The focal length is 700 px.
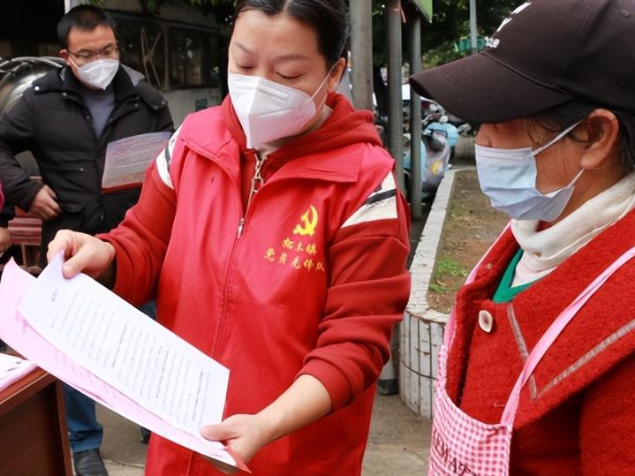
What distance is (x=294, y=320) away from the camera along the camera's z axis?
150cm

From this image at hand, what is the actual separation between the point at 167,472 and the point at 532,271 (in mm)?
967

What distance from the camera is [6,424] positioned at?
175cm

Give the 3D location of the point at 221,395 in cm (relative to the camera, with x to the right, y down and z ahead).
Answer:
(-18, 30, 136)

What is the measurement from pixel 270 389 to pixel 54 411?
2.48 ft

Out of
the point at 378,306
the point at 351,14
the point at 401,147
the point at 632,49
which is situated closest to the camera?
the point at 632,49

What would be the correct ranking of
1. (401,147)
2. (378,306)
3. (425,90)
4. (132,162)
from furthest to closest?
(401,147), (132,162), (378,306), (425,90)

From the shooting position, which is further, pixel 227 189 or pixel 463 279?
pixel 463 279

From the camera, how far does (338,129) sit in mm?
1616

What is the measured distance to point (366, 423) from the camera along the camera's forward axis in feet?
5.60

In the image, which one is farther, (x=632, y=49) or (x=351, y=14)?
(x=351, y=14)

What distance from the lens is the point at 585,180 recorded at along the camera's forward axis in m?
1.11

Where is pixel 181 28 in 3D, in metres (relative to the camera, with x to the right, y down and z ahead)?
(-1.53, -2.36, 7.93)

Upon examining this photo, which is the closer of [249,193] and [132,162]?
[249,193]

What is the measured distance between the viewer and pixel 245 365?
1534 millimetres

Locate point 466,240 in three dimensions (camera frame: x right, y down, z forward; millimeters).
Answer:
(1276, 22, 6011)

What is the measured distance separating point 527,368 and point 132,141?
7.76 ft

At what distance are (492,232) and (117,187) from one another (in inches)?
164

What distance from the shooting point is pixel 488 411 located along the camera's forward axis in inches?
44.1

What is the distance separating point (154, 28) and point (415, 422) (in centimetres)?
521

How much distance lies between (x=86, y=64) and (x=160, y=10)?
4.57 metres

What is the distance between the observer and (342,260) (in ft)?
4.88

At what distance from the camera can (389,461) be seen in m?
3.25
